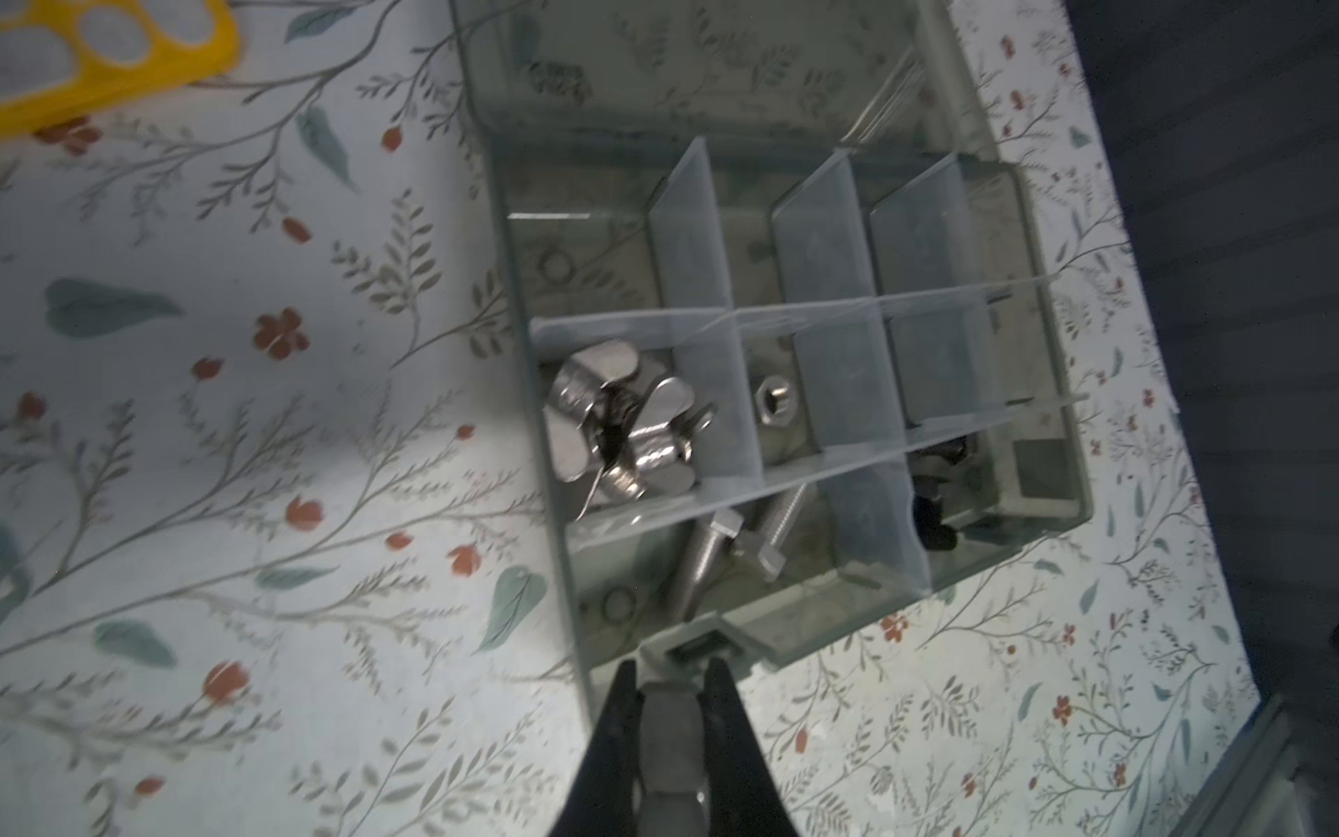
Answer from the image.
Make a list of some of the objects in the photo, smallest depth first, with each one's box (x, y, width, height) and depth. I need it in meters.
silver metal bolt: [667, 508, 76, 114], 0.204 m
silver metal bolt: [732, 483, 84, 100], 0.207 m
silver metal nut: [732, 529, 55, 54], 0.209 m
clear plastic organizer box: [529, 137, 544, 540], 0.231 m
silver metal nut: [754, 375, 45, 53], 0.244 m

